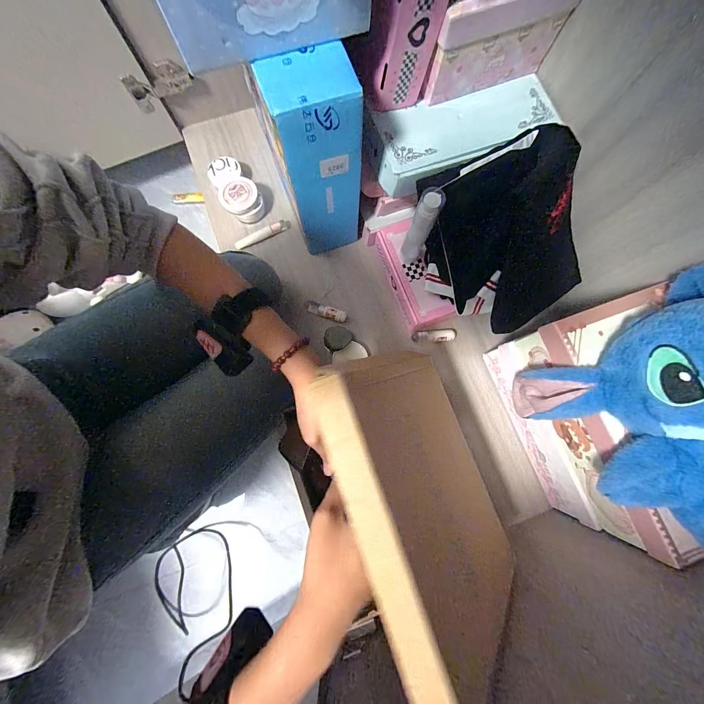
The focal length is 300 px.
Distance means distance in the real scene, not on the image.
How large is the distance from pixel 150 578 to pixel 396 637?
0.60m

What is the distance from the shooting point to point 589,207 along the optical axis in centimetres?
47.1

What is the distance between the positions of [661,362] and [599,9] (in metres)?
0.46

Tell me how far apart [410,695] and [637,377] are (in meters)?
0.34

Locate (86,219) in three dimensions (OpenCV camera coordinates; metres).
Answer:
(-0.192, -0.096, 0.218)

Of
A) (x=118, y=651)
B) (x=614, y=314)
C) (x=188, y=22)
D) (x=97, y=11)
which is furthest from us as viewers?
(x=118, y=651)

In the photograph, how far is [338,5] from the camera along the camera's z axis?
0.977ft

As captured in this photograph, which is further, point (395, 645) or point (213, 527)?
point (213, 527)

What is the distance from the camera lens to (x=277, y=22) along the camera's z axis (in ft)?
0.97

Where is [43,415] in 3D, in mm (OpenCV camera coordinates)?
(-325, 67, 318)

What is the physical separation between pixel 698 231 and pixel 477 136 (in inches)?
11.67

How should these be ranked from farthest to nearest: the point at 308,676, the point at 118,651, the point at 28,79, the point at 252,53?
the point at 118,651, the point at 28,79, the point at 252,53, the point at 308,676

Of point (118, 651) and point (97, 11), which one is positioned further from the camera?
point (118, 651)

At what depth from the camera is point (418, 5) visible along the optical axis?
1.073 ft

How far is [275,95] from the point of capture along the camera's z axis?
31.6 cm

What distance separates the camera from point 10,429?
297 millimetres

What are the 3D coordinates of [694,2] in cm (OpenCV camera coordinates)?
(34.2, -34.8, 30.2)

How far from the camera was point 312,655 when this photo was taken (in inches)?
8.42

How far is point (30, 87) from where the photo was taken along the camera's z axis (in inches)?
20.28

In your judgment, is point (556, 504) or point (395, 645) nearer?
point (395, 645)

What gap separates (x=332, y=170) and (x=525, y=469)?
0.57 meters

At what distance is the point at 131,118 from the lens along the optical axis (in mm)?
564

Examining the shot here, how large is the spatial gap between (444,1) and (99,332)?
56.1cm
